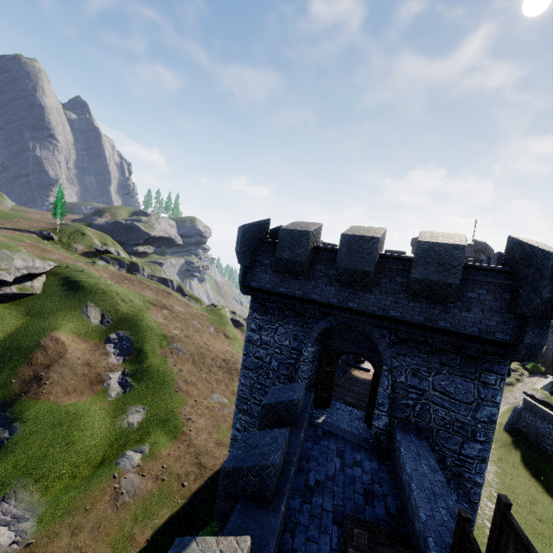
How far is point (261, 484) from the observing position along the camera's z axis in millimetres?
5969

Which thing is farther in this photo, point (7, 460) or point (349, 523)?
point (7, 460)

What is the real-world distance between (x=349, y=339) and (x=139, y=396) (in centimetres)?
2506

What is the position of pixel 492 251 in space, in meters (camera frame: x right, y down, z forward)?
(40.47, -4.79, 51.91)

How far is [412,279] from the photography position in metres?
8.96

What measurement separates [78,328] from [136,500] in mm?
24819

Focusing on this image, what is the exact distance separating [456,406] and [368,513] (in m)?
4.41

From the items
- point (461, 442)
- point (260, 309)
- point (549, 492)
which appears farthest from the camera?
point (549, 492)

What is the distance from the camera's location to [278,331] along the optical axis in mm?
12383

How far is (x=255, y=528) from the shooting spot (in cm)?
541

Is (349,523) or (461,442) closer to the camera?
(349,523)

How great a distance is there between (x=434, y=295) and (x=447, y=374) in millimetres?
2822

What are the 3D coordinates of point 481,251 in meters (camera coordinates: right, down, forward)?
(34.51, -4.29, 46.50)

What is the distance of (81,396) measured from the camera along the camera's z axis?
1065 inches

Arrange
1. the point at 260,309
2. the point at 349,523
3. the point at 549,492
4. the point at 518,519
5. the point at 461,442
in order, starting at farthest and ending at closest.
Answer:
the point at 549,492 → the point at 518,519 → the point at 260,309 → the point at 461,442 → the point at 349,523

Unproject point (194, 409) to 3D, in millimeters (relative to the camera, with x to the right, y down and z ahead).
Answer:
(-7978, 13043, 27016)

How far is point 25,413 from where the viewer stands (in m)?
23.7

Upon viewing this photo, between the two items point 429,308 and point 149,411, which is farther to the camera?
point 149,411

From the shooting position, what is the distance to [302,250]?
10773 mm

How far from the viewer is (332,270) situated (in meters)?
10.7

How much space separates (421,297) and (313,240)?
4.37 m

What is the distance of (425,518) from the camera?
6258 mm

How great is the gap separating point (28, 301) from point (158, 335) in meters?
17.0
